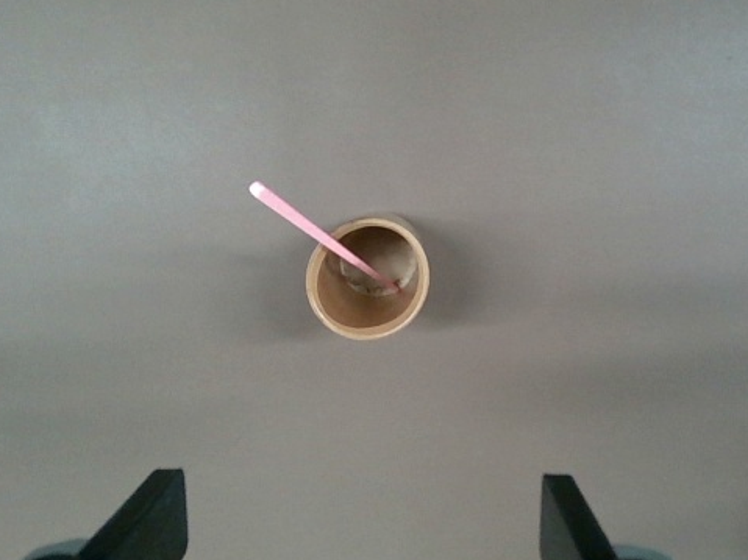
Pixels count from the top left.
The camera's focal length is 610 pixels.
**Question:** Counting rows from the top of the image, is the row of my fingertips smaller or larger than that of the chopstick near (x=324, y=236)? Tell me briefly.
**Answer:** The row number is larger for the fingertips.

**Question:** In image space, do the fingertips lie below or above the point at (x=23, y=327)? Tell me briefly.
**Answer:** The fingertips appear below the point at (x=23, y=327) in the image.

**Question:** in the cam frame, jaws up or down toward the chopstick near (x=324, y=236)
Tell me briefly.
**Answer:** Up, toward the chopstick near (x=324, y=236).

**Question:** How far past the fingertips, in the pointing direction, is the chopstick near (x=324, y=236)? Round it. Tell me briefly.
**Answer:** Looks like 23 centimeters.

